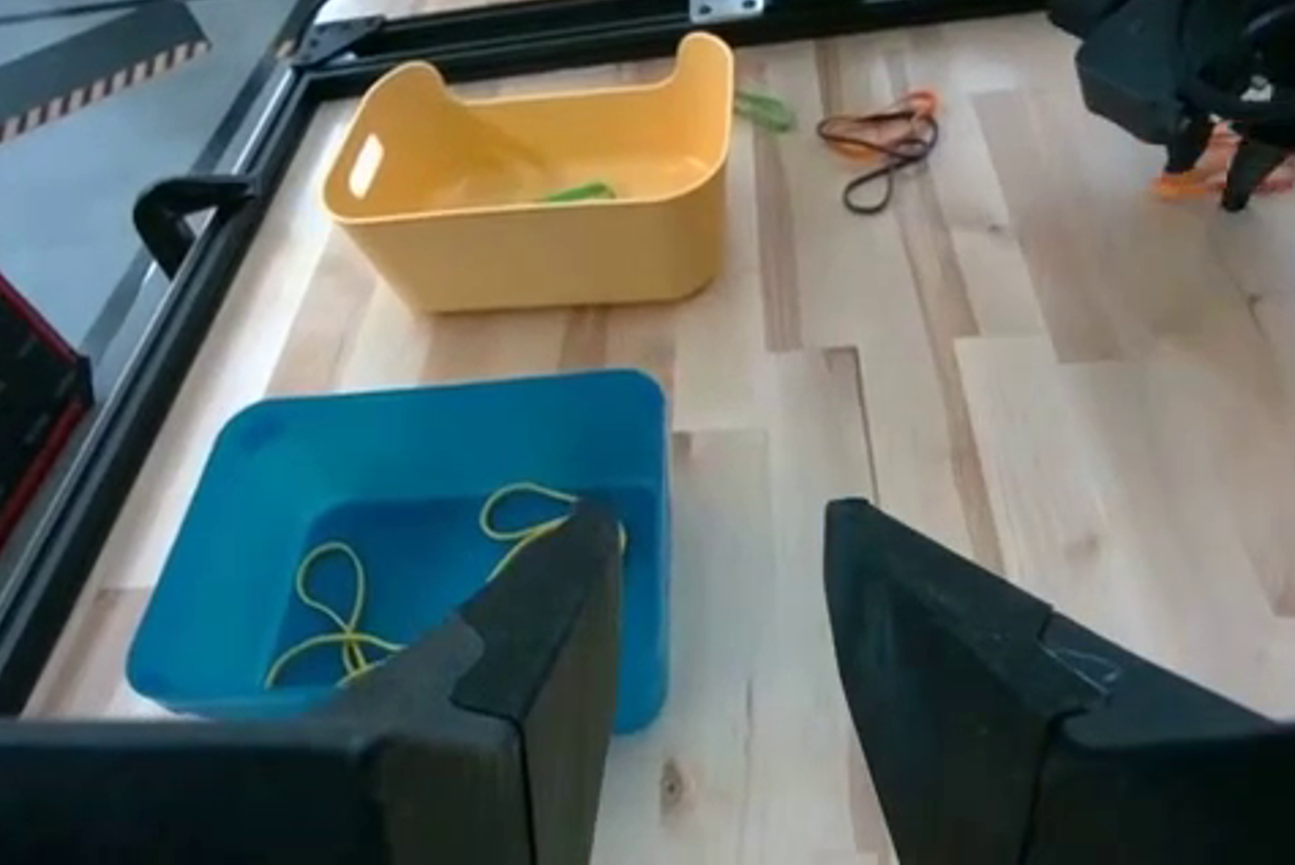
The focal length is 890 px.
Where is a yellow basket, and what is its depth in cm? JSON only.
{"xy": [448, 173], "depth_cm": 53.4}
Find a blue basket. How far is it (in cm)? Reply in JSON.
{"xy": [369, 470], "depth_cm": 38.9}
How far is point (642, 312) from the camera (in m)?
0.457
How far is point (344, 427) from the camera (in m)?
0.372
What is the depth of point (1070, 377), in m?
0.389
